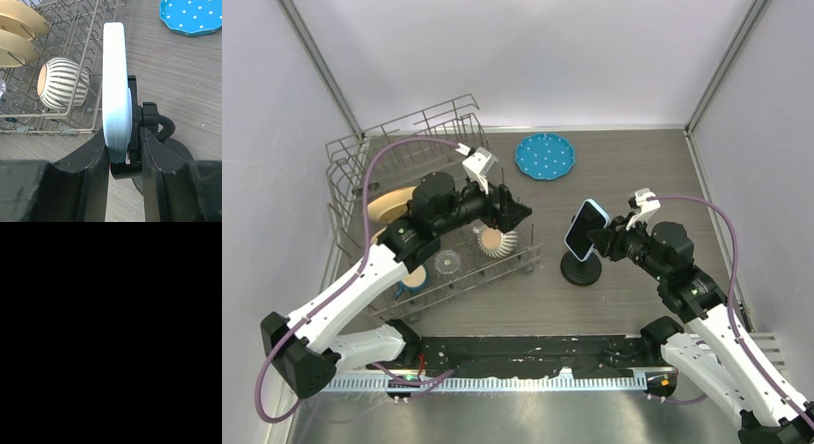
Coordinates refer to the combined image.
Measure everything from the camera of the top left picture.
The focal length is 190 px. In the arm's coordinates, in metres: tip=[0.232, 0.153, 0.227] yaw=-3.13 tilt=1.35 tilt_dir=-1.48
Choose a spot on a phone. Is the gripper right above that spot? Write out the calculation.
Phone: at (115, 85)
Going straight down, the gripper lands at: (164, 169)
Error right in the image ≈ 0.016 m (measured parallel to the ground, though from here the point appears left of the landing spot)
Error up in the image ≈ 0.000 m
Image right, in the arm's axes = (cos(yaw), sin(yaw)) = (cos(-3.13), sin(-3.13)) = (-1.000, -0.012)
Image up, in the arm's axes = (-sin(yaw), cos(yaw)) = (0.012, -1.000)
Move = error right * image right + error up * image up = 0.016 * (-1.000, -0.012) + 0.000 * (0.012, -1.000) = (-0.016, 0.000) m
New position = tip + move = (0.232, 0.153) + (-0.016, 0.000) = (0.216, 0.153) m
Distance to move = sqrt((-0.016)^2 + 0.000^2) = 0.016 m
Lined up (within 0.02 m)? 0.016 < 0.02, so yes
